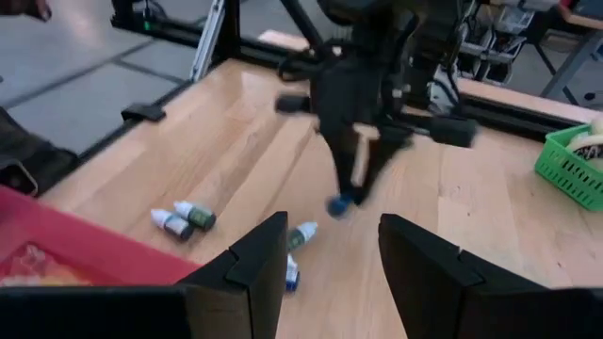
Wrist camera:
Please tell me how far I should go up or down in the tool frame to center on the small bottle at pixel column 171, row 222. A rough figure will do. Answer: The gripper should go 10 centimeters down.
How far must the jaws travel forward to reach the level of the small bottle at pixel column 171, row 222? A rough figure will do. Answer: Something like 17 centimeters.
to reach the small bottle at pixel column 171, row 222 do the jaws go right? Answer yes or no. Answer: no
